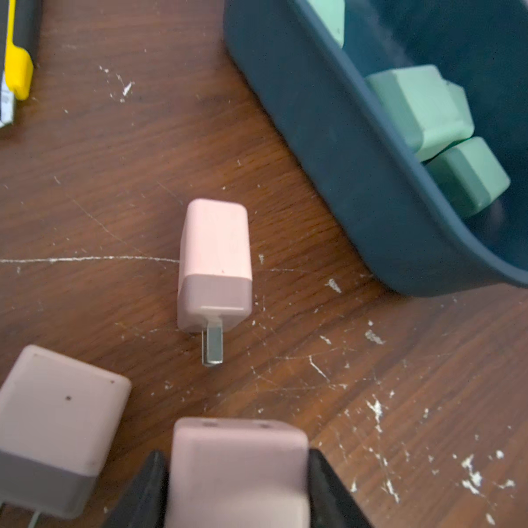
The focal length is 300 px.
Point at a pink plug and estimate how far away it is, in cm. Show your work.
Position in the image: (214, 276)
Opposite edges: (179, 281), (252, 283)
Size in the image = sqrt((252 - 179)^2 + (283 - 281)^2) = 73 px
True size ≈ 2.8 cm
Distance = focal length * true size / size in the image = 300 * 2.8 / 73 = 11.5 cm
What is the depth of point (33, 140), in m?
0.149
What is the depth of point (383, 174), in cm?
13.4
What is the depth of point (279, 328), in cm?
15.8
